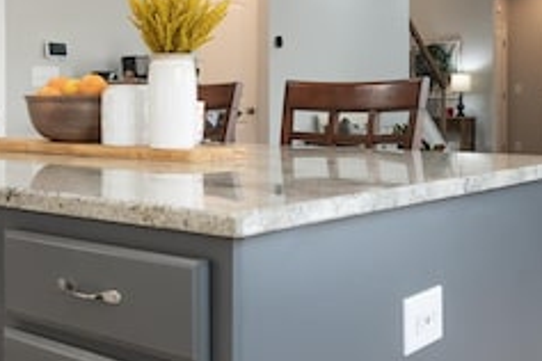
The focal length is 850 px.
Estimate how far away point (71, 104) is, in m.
2.203
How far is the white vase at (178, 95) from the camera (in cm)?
189.9
